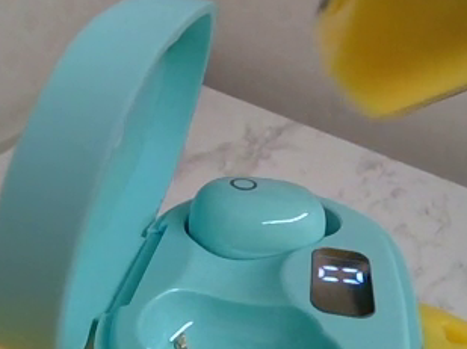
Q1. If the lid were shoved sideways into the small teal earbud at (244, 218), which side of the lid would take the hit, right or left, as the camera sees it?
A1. right

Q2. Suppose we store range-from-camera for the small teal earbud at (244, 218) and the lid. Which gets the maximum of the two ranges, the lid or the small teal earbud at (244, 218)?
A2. the small teal earbud

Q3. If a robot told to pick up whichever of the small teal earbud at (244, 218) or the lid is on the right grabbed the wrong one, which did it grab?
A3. the lid

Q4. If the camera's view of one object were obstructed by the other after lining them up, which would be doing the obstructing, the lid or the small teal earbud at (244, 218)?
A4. the lid

